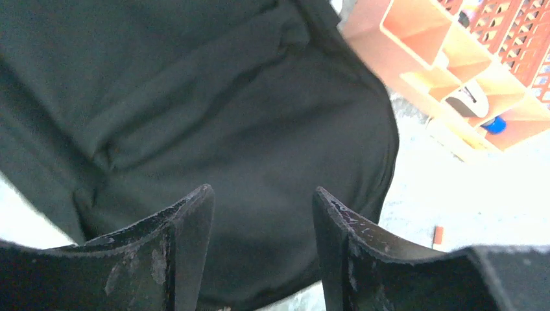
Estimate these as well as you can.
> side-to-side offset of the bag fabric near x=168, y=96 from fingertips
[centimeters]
Left: 7.7 centimetres.
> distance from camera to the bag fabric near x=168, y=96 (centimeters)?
21.8 centimetres.
